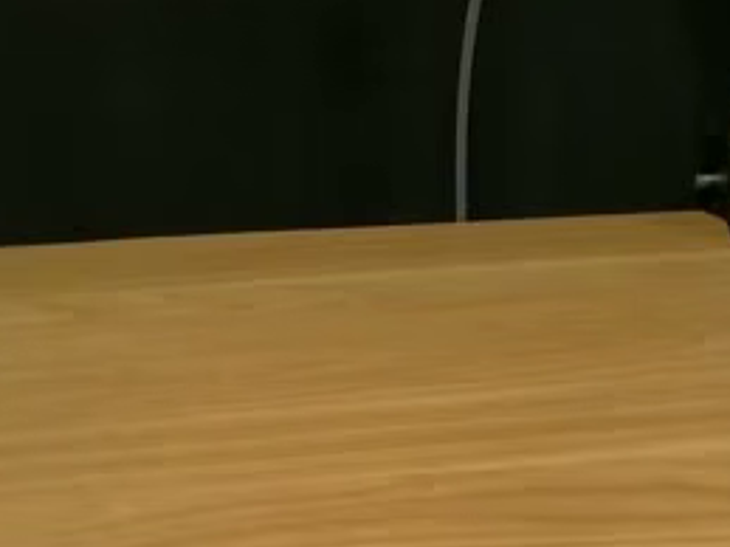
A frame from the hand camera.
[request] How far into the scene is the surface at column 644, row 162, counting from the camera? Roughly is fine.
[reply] About 0.71 meters
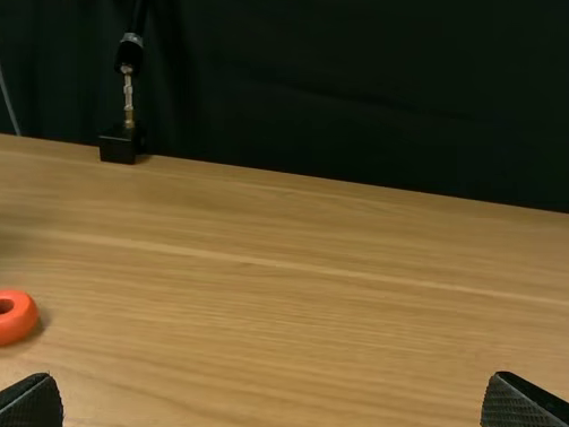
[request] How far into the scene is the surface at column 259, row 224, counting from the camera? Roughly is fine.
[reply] About 0.48 meters
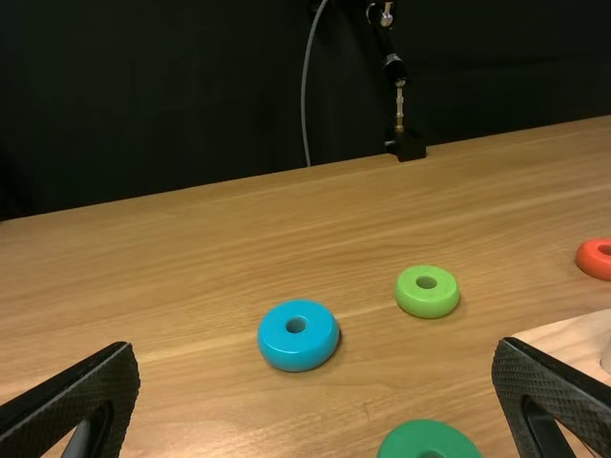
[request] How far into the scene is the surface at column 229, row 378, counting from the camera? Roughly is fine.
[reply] About 0.27 meters
